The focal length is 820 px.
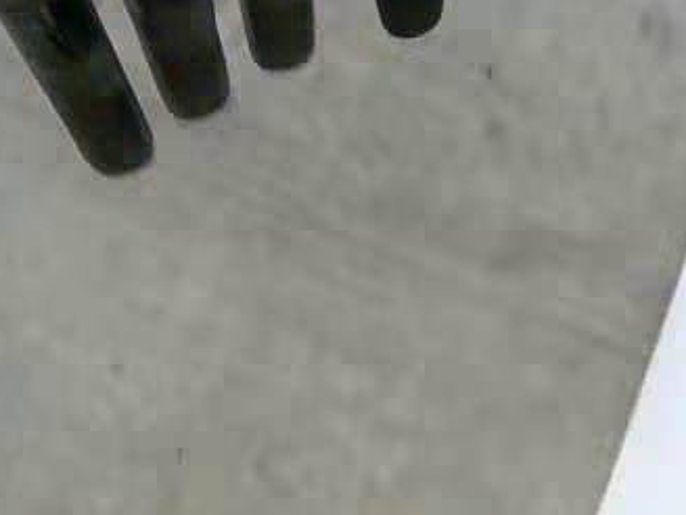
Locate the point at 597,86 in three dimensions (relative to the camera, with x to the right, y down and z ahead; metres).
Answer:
(0.174, -0.116, 0.558)

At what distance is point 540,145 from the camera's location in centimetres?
55.1

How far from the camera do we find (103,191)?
0.547 m

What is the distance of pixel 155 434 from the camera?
516 millimetres

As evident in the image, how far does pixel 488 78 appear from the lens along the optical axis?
56.0cm

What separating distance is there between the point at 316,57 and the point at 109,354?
0.771 feet

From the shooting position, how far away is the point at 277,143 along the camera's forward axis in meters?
0.552

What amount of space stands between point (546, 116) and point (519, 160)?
0.036 metres

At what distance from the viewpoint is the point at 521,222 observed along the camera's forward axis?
1.774 feet

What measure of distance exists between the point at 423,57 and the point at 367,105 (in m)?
0.051

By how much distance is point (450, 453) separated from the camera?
0.512 metres

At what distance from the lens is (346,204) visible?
0.544m

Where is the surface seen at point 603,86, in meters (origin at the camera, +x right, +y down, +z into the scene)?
(0.179, -0.116, 0.558)

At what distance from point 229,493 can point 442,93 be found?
11.61 inches

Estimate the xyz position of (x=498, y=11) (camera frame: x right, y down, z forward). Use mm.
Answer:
(107, -167, 569)

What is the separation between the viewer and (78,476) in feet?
1.680

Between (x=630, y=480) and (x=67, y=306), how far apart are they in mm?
363
